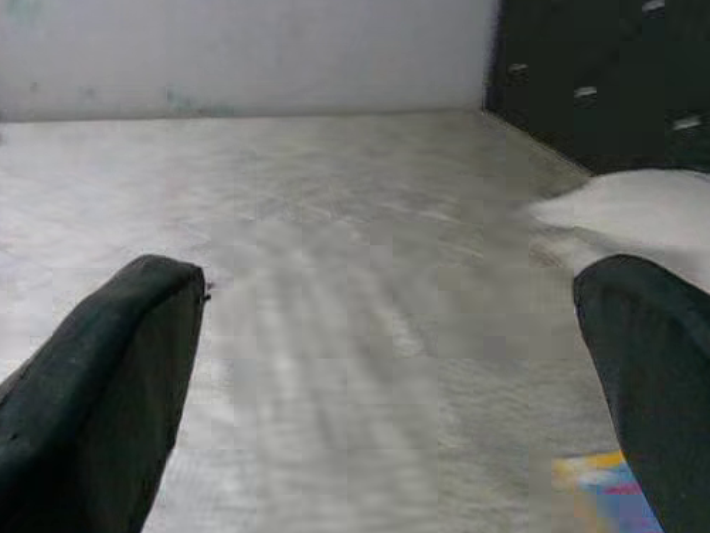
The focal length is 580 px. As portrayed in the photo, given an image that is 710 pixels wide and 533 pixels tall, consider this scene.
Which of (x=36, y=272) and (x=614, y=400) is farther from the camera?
(x=36, y=272)

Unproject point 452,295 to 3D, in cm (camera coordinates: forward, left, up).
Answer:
(78.4, -13.2, -3.9)

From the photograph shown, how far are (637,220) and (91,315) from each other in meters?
0.77

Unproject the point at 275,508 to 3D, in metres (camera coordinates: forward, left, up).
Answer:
(0.491, 0.066, -0.202)

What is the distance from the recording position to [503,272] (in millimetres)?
840

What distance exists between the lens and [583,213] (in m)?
0.79

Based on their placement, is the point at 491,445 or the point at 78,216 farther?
the point at 78,216

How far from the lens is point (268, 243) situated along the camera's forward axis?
34.55 inches

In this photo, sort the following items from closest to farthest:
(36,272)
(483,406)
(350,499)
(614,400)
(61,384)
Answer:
(61,384), (614,400), (350,499), (483,406), (36,272)

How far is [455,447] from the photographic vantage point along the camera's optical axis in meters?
0.56

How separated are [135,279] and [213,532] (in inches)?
17.70

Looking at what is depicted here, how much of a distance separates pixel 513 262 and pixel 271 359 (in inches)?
16.27

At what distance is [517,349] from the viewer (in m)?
0.69

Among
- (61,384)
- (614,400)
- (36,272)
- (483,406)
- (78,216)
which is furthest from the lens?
(78,216)

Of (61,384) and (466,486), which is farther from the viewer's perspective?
(466,486)

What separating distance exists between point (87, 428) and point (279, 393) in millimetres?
560

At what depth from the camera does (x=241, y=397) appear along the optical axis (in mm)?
599

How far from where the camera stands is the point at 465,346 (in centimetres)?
68.9

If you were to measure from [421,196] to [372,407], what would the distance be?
545 millimetres

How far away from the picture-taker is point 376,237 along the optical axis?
91.0cm

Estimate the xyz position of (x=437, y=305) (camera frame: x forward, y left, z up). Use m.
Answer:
(0.761, -0.108, -0.051)

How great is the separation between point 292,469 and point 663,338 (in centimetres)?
48.7

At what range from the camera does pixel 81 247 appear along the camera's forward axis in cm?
83.9
